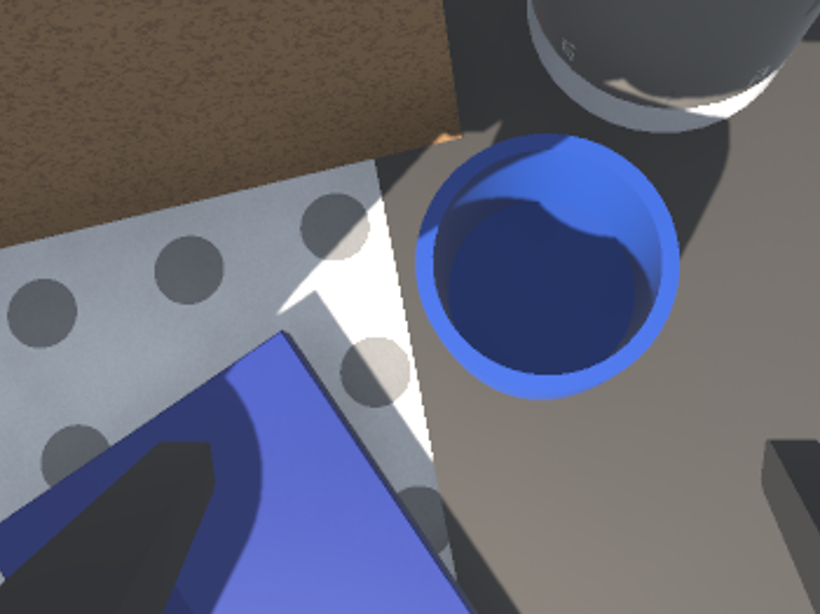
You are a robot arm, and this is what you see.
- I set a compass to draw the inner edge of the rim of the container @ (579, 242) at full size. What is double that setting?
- 0.041m
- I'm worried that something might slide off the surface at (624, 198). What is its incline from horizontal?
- 89°
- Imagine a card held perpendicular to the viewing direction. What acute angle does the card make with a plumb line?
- 80°
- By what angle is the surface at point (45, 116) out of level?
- 90°
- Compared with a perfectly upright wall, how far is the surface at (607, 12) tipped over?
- 0°
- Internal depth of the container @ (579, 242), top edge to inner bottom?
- 0.033m
